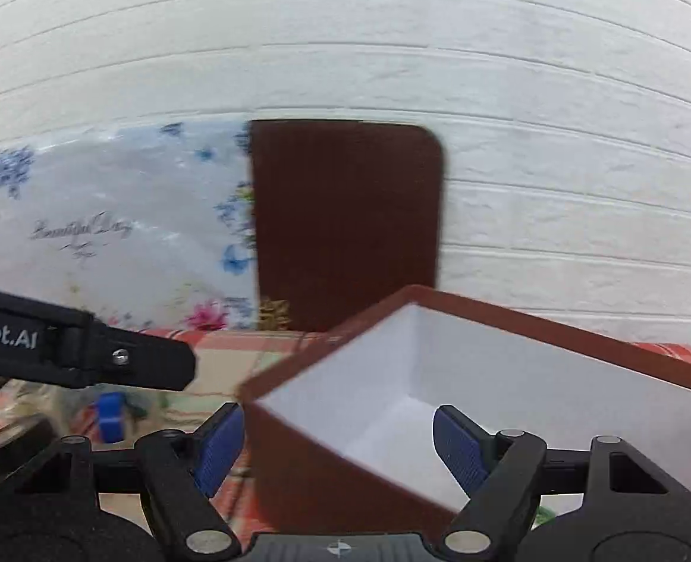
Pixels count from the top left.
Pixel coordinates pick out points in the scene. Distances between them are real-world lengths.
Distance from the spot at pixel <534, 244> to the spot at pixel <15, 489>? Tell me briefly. About 18.6 inches, straight-line.
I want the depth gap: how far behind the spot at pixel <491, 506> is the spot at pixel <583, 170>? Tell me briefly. Approximately 13.7 inches.
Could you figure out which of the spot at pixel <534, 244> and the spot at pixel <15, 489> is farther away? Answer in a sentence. The spot at pixel <534, 244> is farther.
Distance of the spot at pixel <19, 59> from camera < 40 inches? Yes
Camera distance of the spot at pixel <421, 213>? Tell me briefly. Roughly 16.7 inches from the viewpoint.
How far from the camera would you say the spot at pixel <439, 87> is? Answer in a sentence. Its depth is about 15.9 inches.
